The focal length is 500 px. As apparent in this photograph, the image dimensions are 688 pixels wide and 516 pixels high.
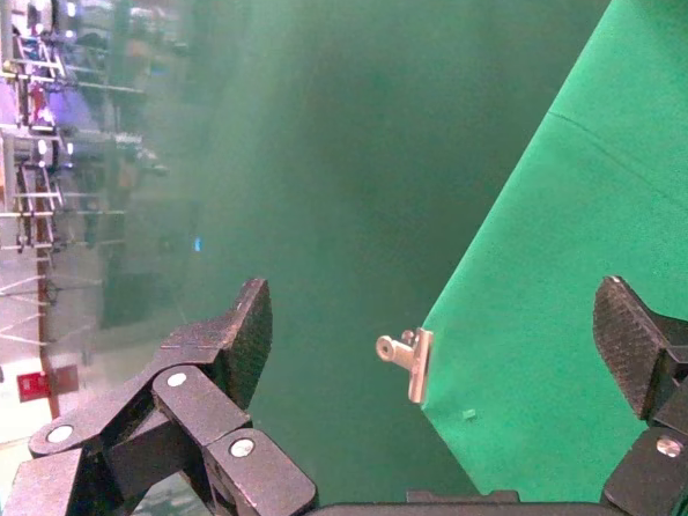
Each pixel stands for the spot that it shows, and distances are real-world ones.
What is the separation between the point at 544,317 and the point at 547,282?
0.027 m

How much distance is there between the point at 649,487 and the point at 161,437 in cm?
8.8

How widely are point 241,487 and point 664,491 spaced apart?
6.4cm

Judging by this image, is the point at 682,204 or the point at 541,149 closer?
the point at 682,204

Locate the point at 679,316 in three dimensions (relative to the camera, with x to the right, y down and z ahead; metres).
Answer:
(0.205, 0.036, 0.284)

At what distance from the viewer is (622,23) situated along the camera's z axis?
29.8 cm

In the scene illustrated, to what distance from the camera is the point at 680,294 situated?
28.3 cm

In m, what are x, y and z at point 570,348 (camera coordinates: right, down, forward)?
(0.164, 0.066, 0.347)

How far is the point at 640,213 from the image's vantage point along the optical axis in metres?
0.299

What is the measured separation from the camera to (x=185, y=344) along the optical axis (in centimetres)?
12.3

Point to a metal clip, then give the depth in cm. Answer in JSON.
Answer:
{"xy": [412, 365], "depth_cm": 49.1}

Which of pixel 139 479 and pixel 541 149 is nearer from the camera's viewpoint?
pixel 139 479

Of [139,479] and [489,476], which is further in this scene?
[489,476]

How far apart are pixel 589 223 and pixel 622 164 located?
4.5 centimetres

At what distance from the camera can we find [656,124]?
0.939ft

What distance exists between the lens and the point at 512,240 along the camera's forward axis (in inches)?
14.99

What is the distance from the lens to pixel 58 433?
98mm

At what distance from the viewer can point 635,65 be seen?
0.964ft
